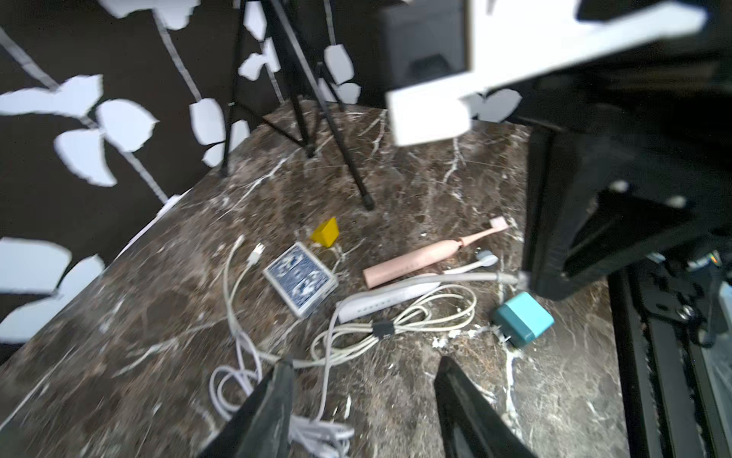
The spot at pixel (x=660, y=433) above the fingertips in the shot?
No.
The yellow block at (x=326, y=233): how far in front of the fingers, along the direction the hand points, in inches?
Looks like 10.7 in.
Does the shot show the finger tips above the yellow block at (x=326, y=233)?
No.
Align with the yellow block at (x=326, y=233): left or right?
Left for the yellow block at (x=326, y=233).
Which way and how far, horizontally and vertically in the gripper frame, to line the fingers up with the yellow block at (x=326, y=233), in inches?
Go 1.9 in left and 3.9 in down.
